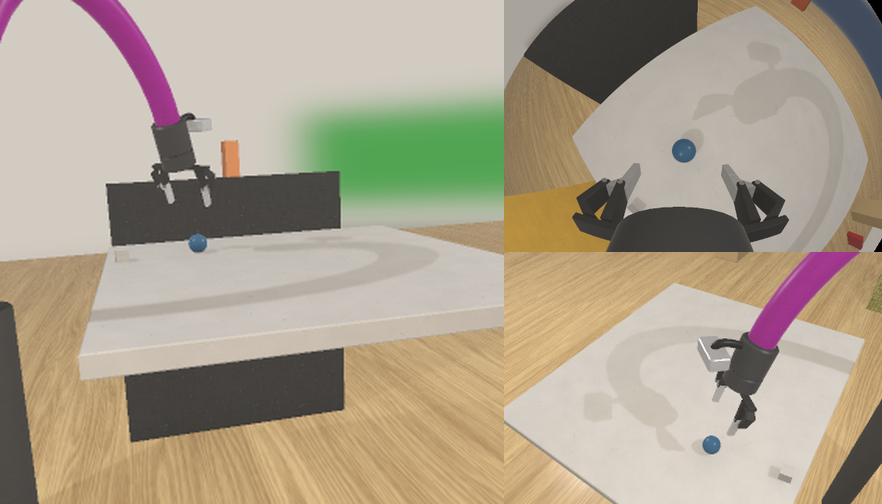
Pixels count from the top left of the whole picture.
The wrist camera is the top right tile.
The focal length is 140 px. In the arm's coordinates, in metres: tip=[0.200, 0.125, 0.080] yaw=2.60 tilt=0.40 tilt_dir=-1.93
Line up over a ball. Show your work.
Ball: pixel (683, 151)
Going straight down, the gripper lands at: (685, 163)
Error right in the image: about 0.000 m
Error up in the image: about 0.022 m
Image right, in the arm's axes = (cos(yaw), sin(yaw)) = (cos(2.60), sin(2.60)) = (-0.857, 0.516)
Image up, in the arm's axes = (-sin(yaw), cos(yaw)) = (-0.516, -0.857)
Move = error right * image right + error up * image up = 0.000 * (-0.857, 0.516) + 0.022 * (-0.516, -0.857) = (-0.011, -0.019) m
Target = tip + move = (0.200, 0.125) + (-0.011, -0.019) = (0.189, 0.106) m
Length of the move = sqrt((-0.011)^2 + (-0.019)^2) = 0.022 m
Already lined up (within 0.02 m)? 0.022 >= 0.02, so no
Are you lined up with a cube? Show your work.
Cube: pixel (630, 210)
Going straight down, the gripper lands at: (685, 163)
Error right in the image: about -0.097 m
Error up in the image: about -0.091 m
Image right, in the arm's axes = (cos(yaw), sin(yaw)) = (cos(2.60), sin(2.60)) = (-0.857, 0.516)
Image up, in the arm's axes = (-sin(yaw), cos(yaw)) = (-0.516, -0.857)
Move = error right * image right + error up * image up = -0.097 * (-0.857, 0.516) + (-0.091) * (-0.516, -0.857) = (0.130, 0.028) m
Target = tip + move = (0.200, 0.125) + (0.130, 0.028) = (0.330, 0.153) m
Length of the move = sqrt(0.130^2 + 0.028^2) = 0.133 m
Lined up (within 0.02 m)? 0.133 >= 0.02, so no
